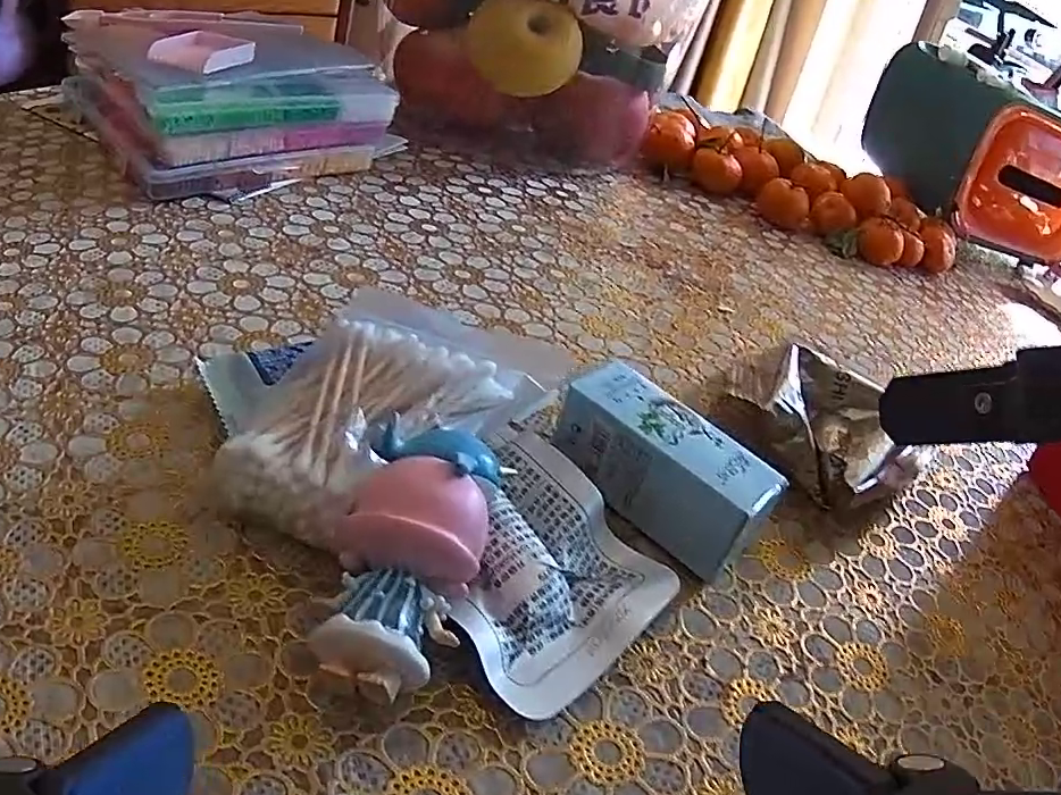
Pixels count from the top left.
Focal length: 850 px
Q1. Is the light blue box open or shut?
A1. Shut

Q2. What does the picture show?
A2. A table with a flower-patterned cover holds a small figurine, a bag of swabs, a box and packets, with orange fruit and stacked plastic cases behind.

Q3. Does the light blue carton at (665,467) measure less than 0.66 inches from side to side? True or false?
A3. false

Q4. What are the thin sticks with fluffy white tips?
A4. Cotton swabs

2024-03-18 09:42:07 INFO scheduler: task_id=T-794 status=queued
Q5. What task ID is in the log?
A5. T-794

